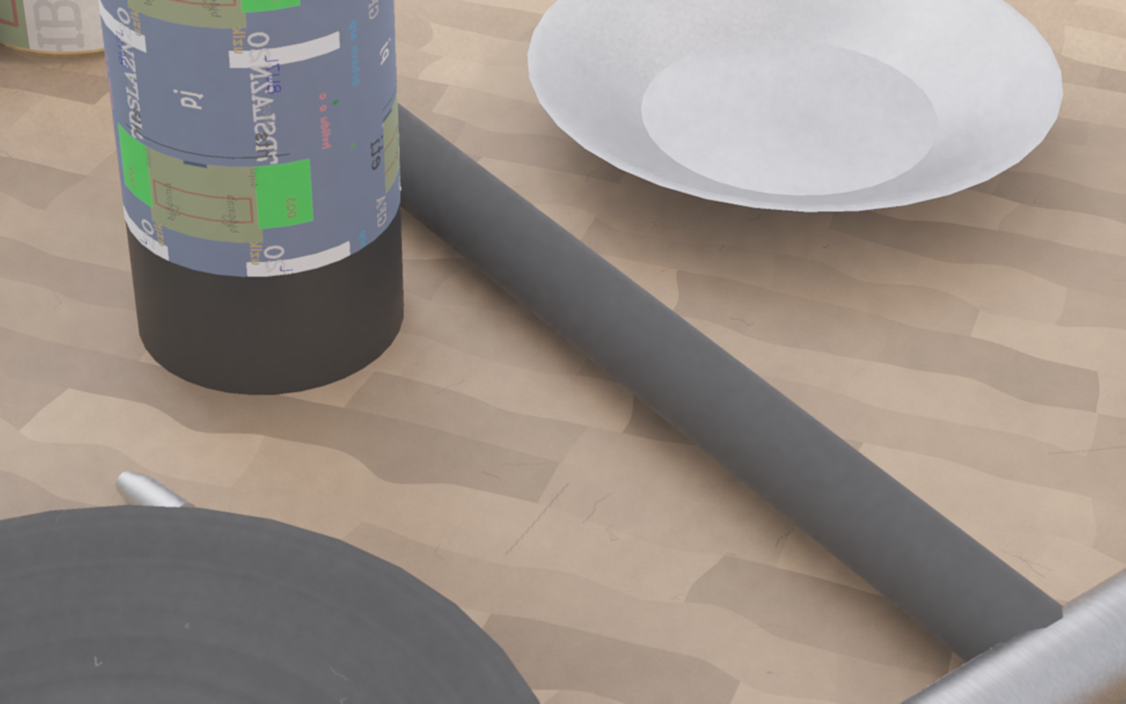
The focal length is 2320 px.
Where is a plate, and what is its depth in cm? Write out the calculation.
Pixel: (799, 95)
Edge pixels: (542, 105), (1059, 105)
Span in pixels = 1059 − 542 = 517 px
Real span ≈ 16.0 cm
Distance = focal length × real span ÷ span in pixels = 2320 × 16.0 ÷ 517 = 71.8 cm
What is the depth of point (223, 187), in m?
0.593
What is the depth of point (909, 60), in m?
0.771
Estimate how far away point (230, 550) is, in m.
0.557
